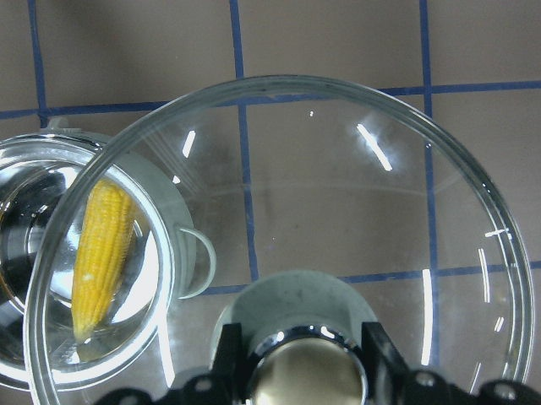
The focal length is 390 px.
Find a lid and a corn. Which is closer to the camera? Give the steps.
Lid: pixel (303, 173), depth ≈ 49.9 cm
Corn: pixel (107, 224), depth ≈ 40.0 cm
Depths: 40.0 < 49.9
Closer: corn
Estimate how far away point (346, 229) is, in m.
0.508
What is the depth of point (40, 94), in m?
0.476
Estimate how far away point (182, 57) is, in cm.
48.0
